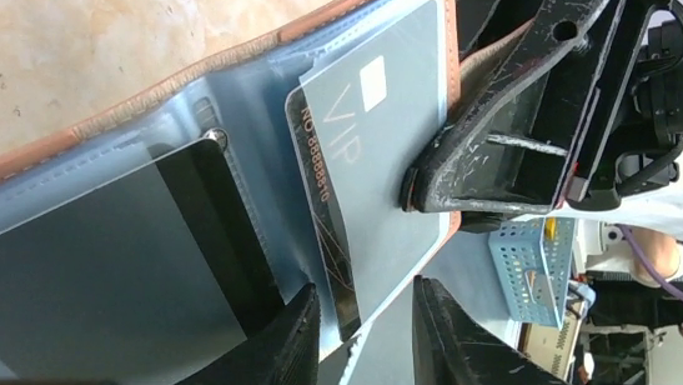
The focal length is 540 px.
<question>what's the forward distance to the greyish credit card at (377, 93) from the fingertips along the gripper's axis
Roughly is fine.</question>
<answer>Roughly 3 centimetres</answer>
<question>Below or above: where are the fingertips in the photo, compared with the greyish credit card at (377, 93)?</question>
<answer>Below</answer>
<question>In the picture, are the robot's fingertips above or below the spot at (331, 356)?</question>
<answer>Above</answer>
